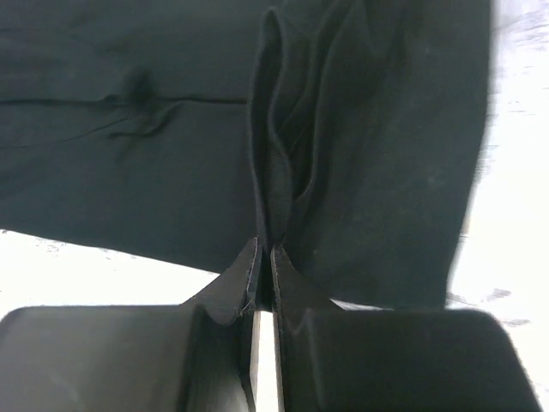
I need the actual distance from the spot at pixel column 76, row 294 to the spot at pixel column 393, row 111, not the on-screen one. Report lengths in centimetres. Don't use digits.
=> Twenty-seven centimetres.
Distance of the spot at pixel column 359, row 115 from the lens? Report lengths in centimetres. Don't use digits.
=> Twenty-two centimetres.
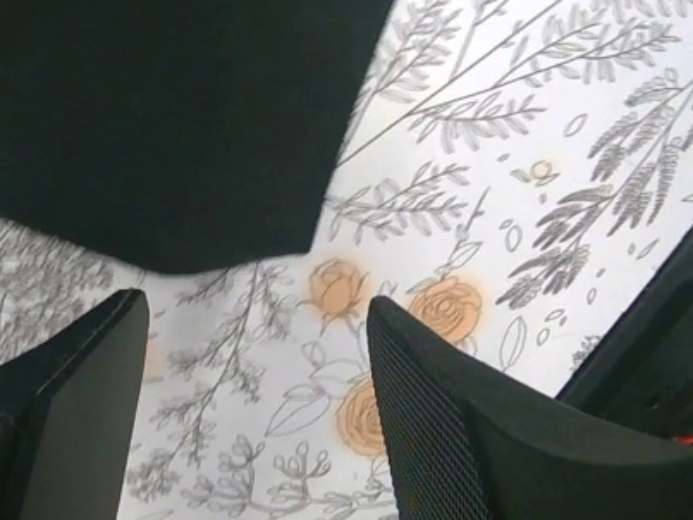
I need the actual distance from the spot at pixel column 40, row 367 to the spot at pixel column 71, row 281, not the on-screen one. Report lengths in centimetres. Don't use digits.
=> Eleven centimetres.
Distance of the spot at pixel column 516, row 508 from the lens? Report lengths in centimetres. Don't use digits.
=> Seven centimetres.
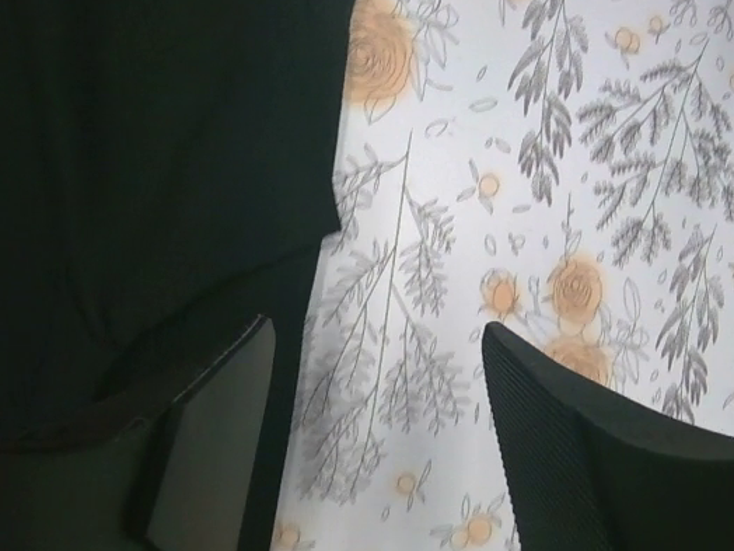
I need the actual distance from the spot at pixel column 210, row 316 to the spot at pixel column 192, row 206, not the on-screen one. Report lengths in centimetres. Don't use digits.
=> Four centimetres.
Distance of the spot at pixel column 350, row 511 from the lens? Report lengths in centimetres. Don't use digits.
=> Twenty-three centimetres.
